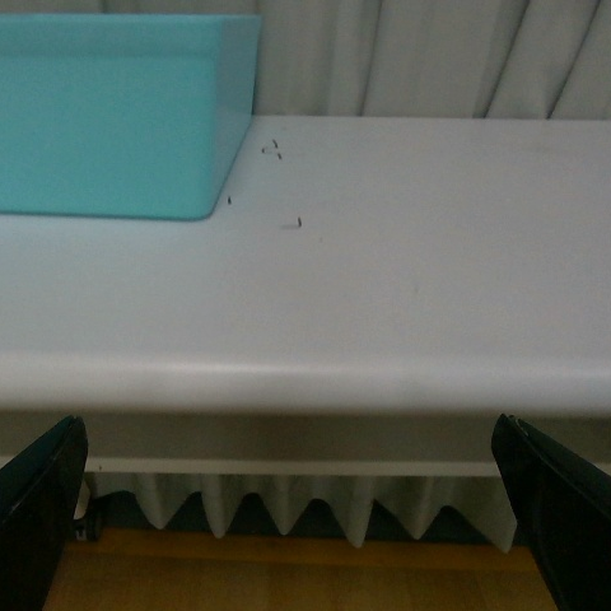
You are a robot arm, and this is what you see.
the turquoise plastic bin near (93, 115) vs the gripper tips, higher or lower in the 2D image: Higher
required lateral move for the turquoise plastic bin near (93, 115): Left
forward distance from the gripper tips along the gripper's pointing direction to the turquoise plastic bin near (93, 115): 9.6 inches
